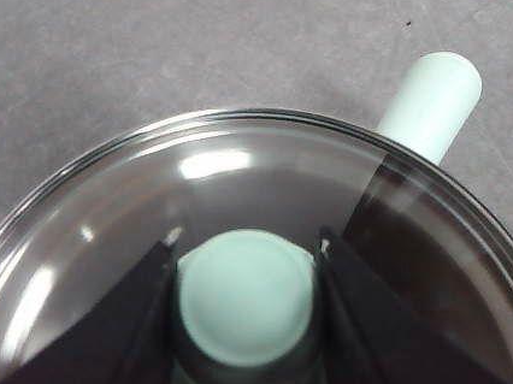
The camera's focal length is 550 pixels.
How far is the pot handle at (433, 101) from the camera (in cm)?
24.1
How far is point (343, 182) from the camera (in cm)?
17.8
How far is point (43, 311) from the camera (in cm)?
15.4
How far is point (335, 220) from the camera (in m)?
0.177
